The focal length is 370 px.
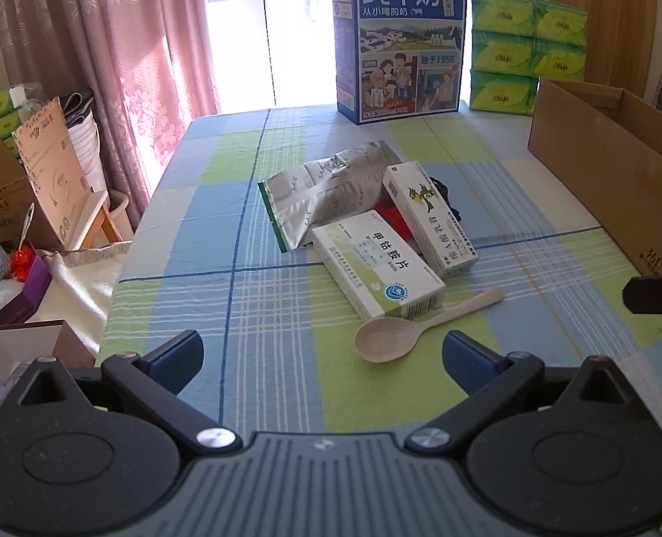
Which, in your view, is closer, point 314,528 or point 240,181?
point 314,528

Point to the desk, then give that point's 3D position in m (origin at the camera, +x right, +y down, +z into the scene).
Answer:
(277, 388), at (-0.039, 0.089, 0.258)

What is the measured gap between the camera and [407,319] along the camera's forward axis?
0.969 feet

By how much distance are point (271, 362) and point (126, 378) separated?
0.660 feet

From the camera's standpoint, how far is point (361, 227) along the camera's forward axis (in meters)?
0.35

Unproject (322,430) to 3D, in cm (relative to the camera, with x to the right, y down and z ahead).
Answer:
(-0.5, 11.1, 23.3)

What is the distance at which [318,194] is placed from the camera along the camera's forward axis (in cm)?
36.5

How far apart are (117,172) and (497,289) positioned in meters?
1.60

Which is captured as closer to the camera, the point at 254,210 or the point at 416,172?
the point at 416,172

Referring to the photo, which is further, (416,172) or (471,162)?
(471,162)

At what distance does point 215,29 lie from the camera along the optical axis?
121.8 cm

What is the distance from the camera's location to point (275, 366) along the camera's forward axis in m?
0.27

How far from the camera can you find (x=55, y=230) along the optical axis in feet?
2.75

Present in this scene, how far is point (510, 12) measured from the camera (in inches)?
19.72

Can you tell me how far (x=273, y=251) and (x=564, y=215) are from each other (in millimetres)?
358

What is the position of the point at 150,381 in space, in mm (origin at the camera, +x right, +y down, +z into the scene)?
(-44, 28, 80)

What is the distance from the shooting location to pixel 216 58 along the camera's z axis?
1254 mm

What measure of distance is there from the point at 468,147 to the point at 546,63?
30.2 centimetres
